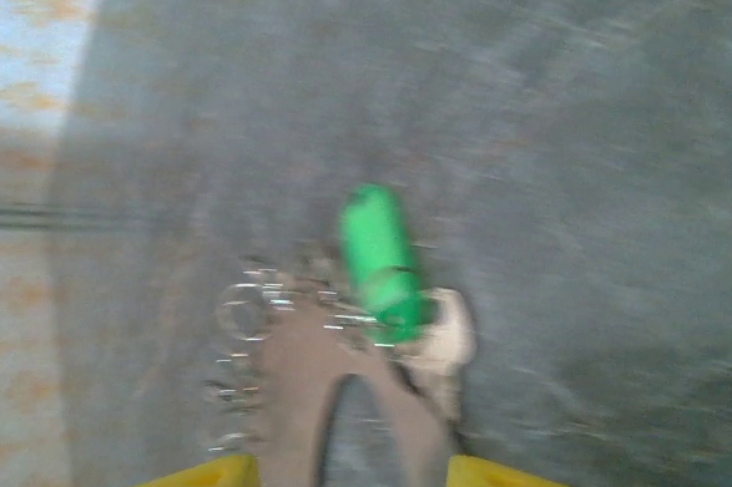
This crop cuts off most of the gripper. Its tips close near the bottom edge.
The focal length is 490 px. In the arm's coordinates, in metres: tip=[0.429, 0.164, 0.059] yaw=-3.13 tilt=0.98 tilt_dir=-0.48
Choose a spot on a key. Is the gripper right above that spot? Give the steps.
Key: pixel (450, 339)
Spot straight below the gripper: (485, 435)
Offset right in the image ≈ -0.010 m
Offset up in the image ≈ 0.022 m
Image right, in the arm's axes = (cos(yaw), sin(yaw)) = (cos(-3.13), sin(-3.13)) = (-1.000, -0.012)
Image up, in the arm's axes = (-sin(yaw), cos(yaw)) = (0.012, -1.000)
Move = offset right × image right + offset up × image up = -0.010 × (-1.000, -0.012) + 0.022 × (0.012, -1.000) = (0.010, -0.022) m
New position = tip + move = (0.429, 0.164) + (0.010, -0.022) = (0.439, 0.142) m
Distance to move = √(0.010² + (-0.022)²) = 0.024 m
Lined up (within 0.02 m)? 0.024 ≥ 0.02, so no
